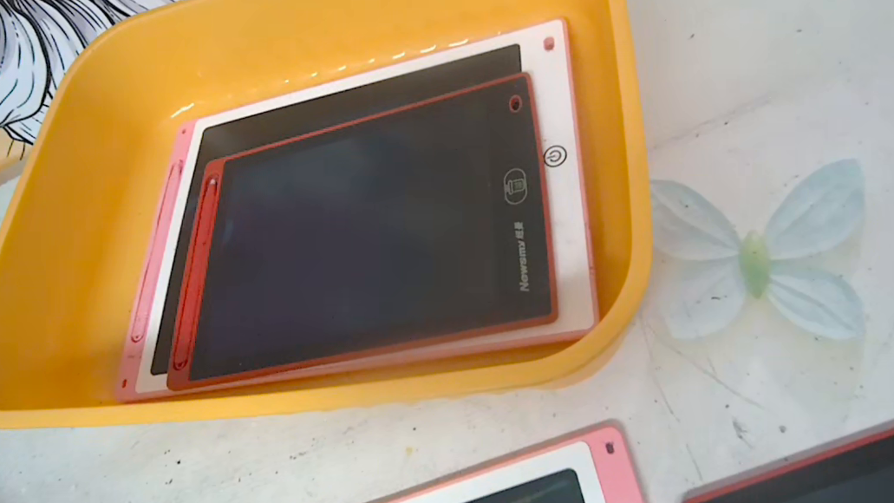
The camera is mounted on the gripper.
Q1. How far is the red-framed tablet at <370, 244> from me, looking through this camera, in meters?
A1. 0.334 meters

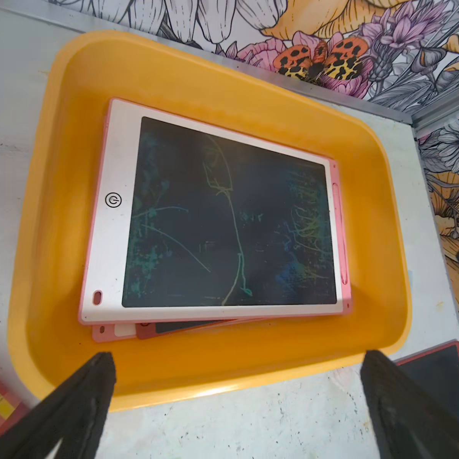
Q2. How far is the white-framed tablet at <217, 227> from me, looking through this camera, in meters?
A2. 0.257 meters

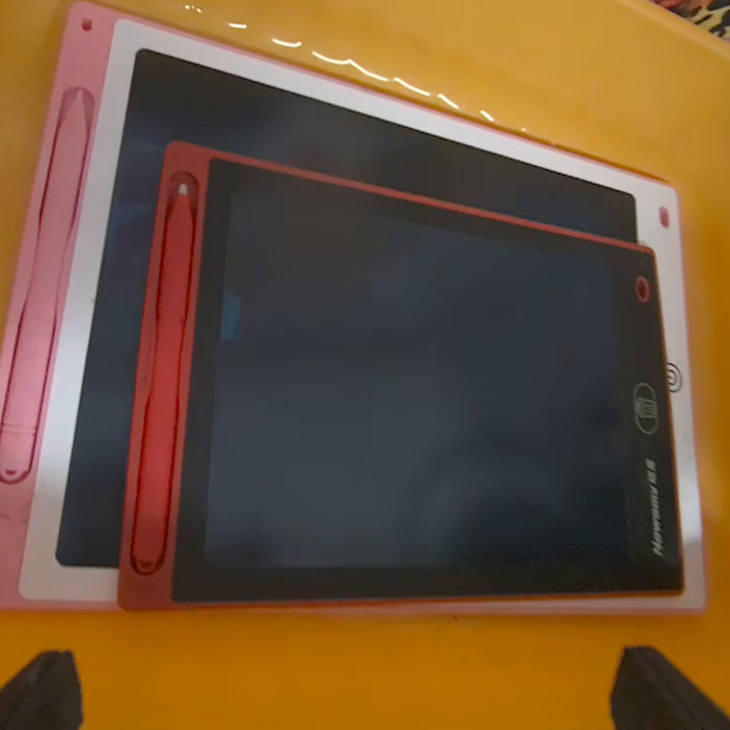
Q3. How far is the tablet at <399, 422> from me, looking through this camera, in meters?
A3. 0.226 meters

